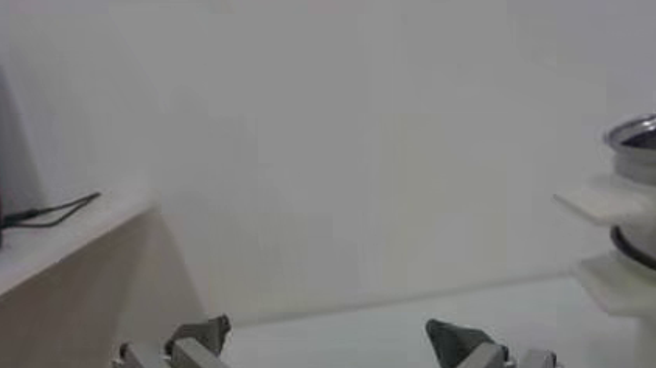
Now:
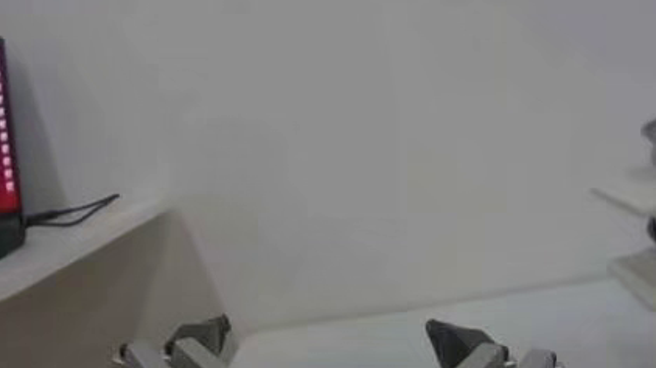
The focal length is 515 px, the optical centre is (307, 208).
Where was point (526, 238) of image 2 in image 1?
[501, 235]
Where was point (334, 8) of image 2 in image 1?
[312, 8]
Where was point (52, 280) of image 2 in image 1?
[31, 279]
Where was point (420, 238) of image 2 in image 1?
[398, 236]
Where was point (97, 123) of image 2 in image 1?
[75, 122]
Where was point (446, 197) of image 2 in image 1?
[424, 196]
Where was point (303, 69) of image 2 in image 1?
[282, 68]
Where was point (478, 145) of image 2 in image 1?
[454, 144]
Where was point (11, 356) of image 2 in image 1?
out of view
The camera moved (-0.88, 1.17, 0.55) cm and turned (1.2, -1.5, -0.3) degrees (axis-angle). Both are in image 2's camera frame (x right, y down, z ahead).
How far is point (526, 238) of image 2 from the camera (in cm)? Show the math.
Same point in image 1: (501, 235)
Lens distortion: small
Corrected for the turn = (501, 235) rotated by (-1.2, 1.5, 0.3) degrees = (517, 247)
Shift in x = 517 - 526 = -9 px, too small to triangulate
Depth ≈ 61.3 cm
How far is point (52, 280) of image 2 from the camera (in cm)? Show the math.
Same point in image 1: (31, 279)
Lens distortion: small
Corrected for the turn = (31, 279) rotated by (-1.2, 1.5, 0.3) degrees = (47, 288)
Shift in y = 288 - 280 = 8 px, too small to triangulate
Depth ≈ 73.9 cm
